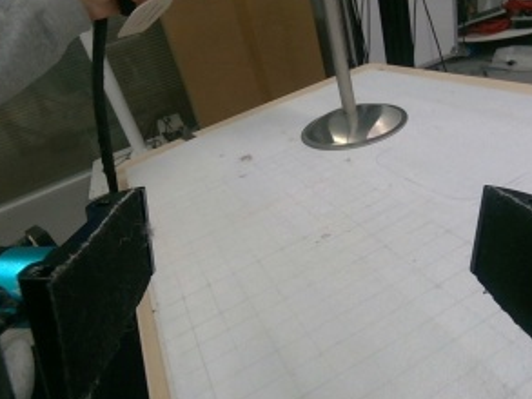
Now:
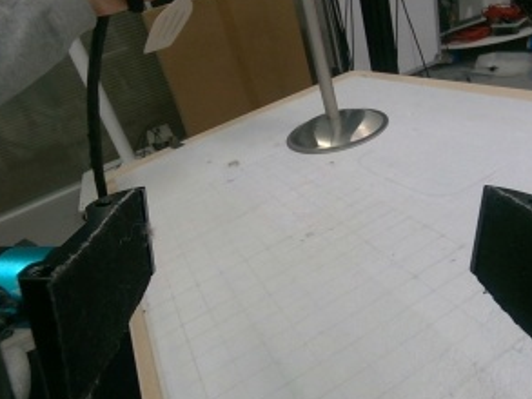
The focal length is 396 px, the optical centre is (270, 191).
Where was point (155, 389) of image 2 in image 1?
[164, 394]
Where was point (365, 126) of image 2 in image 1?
[383, 122]
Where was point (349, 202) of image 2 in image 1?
[367, 202]
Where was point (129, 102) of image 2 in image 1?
[141, 90]
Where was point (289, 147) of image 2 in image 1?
[304, 143]
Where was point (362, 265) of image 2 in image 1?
[381, 271]
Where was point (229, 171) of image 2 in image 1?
[242, 166]
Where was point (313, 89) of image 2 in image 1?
[328, 82]
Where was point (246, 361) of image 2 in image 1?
[258, 370]
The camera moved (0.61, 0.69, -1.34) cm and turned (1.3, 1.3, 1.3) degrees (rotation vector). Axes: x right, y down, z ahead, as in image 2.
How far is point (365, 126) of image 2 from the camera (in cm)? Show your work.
Same point in image 1: (383, 122)
Lens distortion: small
Without the rotation = (383, 122) rotated by (-1.3, -1.3, -1.3) degrees = (371, 129)
Shift in x = 371 - 365 = 6 px, too small to triangulate
Depth ~ 54.3 cm
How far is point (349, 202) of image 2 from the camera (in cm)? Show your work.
Same point in image 1: (367, 202)
Lens distortion: small
Without the rotation = (367, 202) rotated by (-1.3, -1.3, -1.3) degrees = (358, 209)
Shift in x = 358 - 349 = 9 px, too small to triangulate
Depth ~ 39.9 cm
